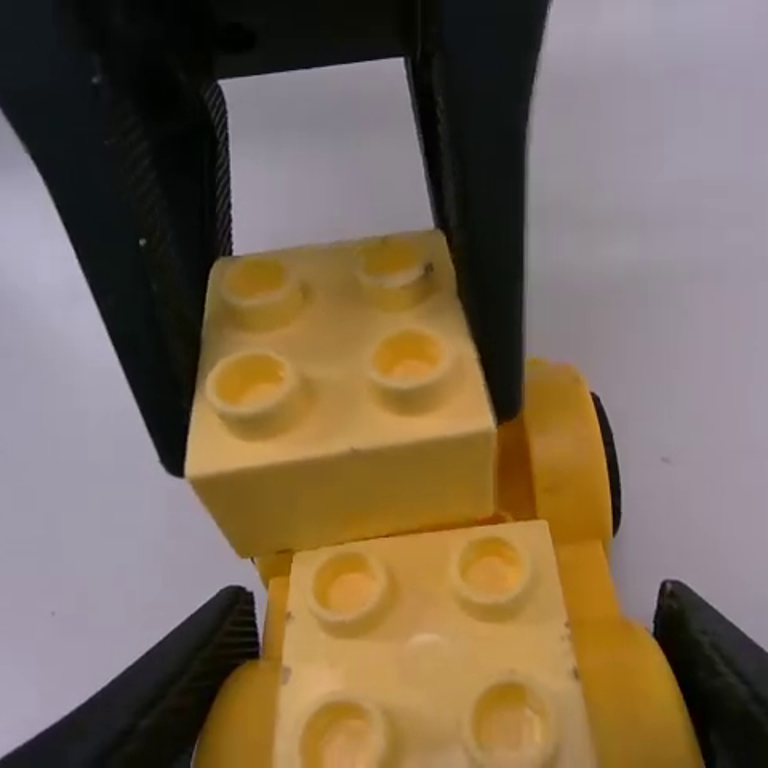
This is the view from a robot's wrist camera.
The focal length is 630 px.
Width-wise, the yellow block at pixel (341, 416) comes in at 3.2 centimetres.
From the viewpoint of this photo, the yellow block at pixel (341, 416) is 6.9 centimetres away.
